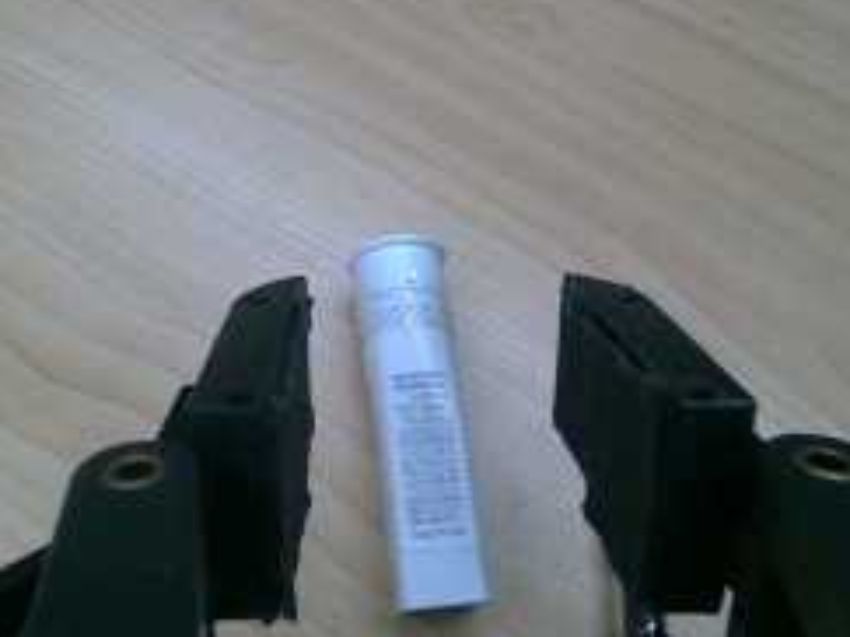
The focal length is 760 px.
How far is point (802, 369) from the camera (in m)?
0.212
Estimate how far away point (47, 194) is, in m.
0.224
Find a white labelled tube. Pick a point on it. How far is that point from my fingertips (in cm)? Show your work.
Where the fingertips would meet: at (433, 327), depth ≈ 11.2 cm
White labelled tube: at (425, 425), depth ≈ 17.5 cm
Forward = object depth - fingertip depth = 17.5 - 11.2 = 6.3 cm
Right of the fingertips ≈ 0.3 cm
Down from the fingertips ≈ 2.6 cm
Total distance = √(forward² + right² + down²) = √(6.3² + 0.3² + 2.6²) = 6.8 cm
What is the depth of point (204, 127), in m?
0.239
